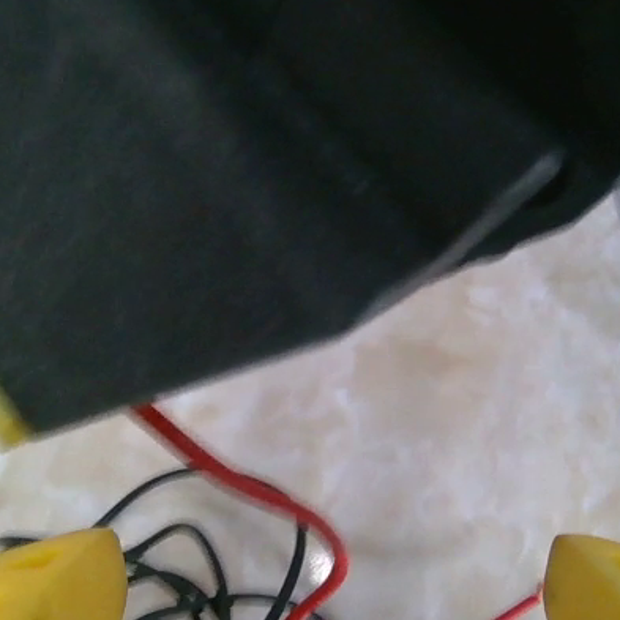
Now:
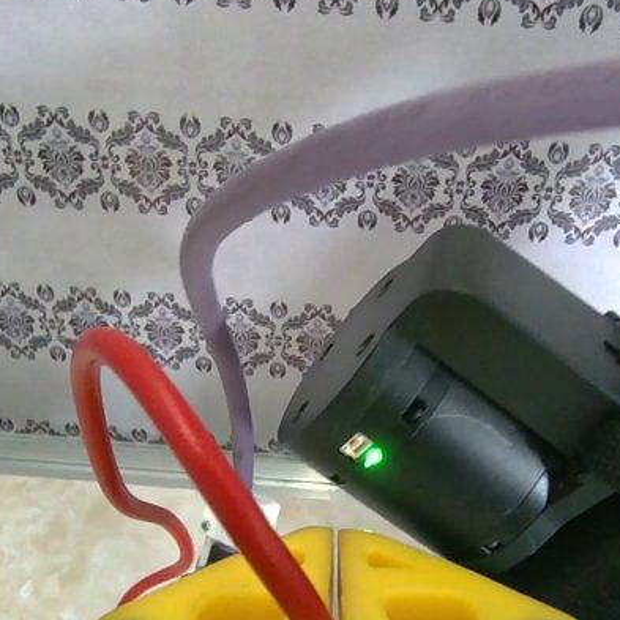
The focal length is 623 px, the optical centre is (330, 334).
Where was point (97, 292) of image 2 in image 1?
out of view
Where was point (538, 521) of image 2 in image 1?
moved
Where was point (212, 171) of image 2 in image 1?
out of view
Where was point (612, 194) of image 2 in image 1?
out of view
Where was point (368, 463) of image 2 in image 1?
moved
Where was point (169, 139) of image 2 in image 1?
out of view
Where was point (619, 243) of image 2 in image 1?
out of view
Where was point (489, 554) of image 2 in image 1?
moved
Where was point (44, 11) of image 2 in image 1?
out of view
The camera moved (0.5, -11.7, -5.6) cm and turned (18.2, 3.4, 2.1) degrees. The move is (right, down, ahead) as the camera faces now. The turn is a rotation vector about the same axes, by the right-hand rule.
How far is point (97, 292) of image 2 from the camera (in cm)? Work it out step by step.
Match in image 1: out of view, so can't triangulate
Estimated depth ≈ 46.8 cm
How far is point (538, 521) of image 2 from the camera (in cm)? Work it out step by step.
Match in image 1: it moved, so can't triangulate
Estimated depth ≈ 13.9 cm
